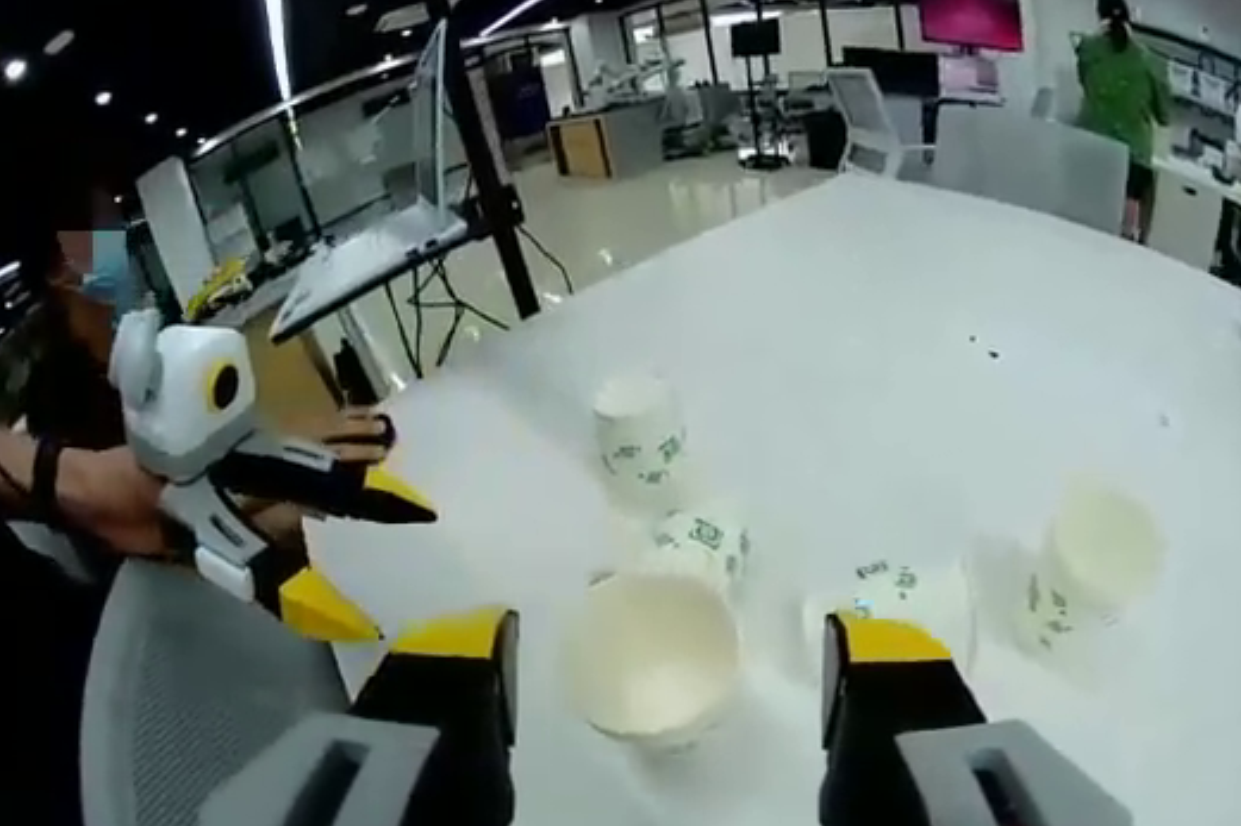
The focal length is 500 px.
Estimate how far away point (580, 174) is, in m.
4.865
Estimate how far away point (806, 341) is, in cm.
49.8
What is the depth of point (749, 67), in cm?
365.4
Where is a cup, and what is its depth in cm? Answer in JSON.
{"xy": [641, 429], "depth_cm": 31.7}
